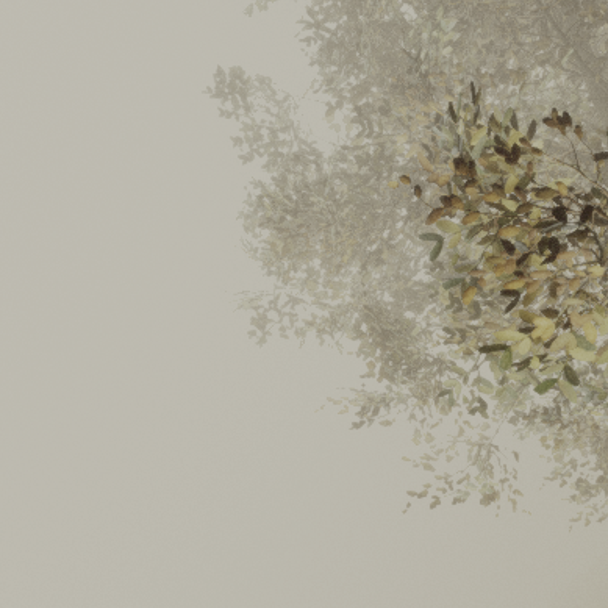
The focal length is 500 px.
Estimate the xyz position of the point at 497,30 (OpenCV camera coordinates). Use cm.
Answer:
(236, -323, 621)

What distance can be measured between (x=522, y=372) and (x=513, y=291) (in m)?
1.59

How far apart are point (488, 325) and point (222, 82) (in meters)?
5.85

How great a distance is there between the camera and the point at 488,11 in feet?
20.6

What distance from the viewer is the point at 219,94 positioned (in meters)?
7.89

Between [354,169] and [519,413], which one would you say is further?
[354,169]

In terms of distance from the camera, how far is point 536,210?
2.75m

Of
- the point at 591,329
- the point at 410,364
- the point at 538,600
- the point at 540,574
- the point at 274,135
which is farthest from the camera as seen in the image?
the point at 540,574

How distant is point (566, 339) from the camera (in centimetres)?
235

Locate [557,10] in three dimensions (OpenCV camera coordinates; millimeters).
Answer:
(3239, -3663, 6500)

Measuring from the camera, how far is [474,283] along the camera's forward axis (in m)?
3.12

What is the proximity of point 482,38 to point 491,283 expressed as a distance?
4.92 meters

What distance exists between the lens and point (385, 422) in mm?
6726

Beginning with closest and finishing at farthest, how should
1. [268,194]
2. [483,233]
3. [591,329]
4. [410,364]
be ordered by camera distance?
[591,329] → [483,233] → [268,194] → [410,364]

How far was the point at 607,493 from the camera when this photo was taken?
29.9 feet

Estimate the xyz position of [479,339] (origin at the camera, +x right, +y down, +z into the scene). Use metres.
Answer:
(1.67, 0.36, 4.56)

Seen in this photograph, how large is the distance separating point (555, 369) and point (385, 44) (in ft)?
19.3

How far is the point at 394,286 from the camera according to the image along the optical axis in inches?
312

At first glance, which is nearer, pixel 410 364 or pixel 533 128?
pixel 533 128

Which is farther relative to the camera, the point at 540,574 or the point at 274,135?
the point at 540,574
